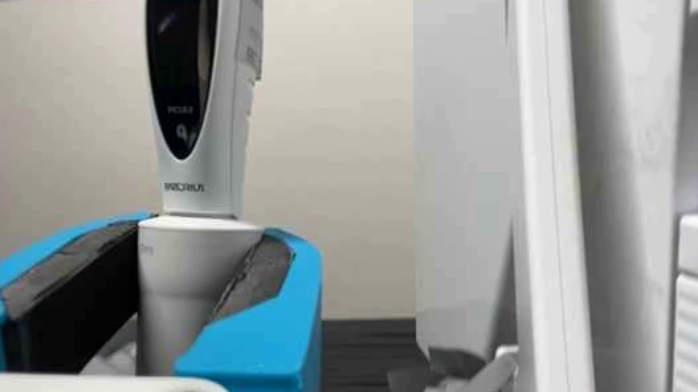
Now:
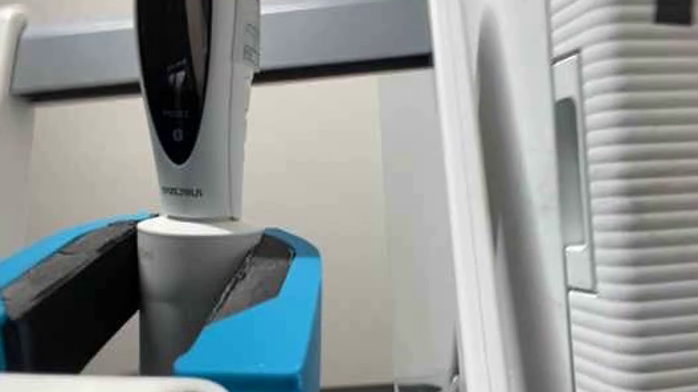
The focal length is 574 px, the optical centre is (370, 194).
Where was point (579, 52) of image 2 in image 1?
out of view
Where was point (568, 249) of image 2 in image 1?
[686, 221]
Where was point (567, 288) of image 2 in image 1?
[676, 270]
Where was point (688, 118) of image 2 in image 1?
out of view
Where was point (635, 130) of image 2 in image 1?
out of view
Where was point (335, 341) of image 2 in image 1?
[353, 268]
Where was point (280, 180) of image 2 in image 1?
[298, 95]
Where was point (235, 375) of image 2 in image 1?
on the gripper
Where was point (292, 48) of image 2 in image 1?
out of view
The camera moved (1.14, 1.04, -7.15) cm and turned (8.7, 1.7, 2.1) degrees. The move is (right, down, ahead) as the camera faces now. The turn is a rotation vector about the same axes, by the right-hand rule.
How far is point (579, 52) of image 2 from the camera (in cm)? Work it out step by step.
Same point in image 1: out of view, so can't triangulate
Depth by eye ≈ 26.7 cm
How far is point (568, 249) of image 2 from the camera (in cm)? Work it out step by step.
Same point in image 1: (686, 221)
Lens distortion: small
Corrected for the turn = (686, 221) rotated by (-8.7, -1.7, -2.1) degrees = (672, 297)
Parallax in x = 672 − 568 = 104 px
Pixels from centre = 672 − 370 = 302 px
Depth = (focal length × move right − pixels from centre × move ahead) / parallax = (574 × 1.14 − 302 × (-7.15)) / 104 = (654.36 − (-2159.3)) / 104 = 2813.66 / 104 = 27.1 cm
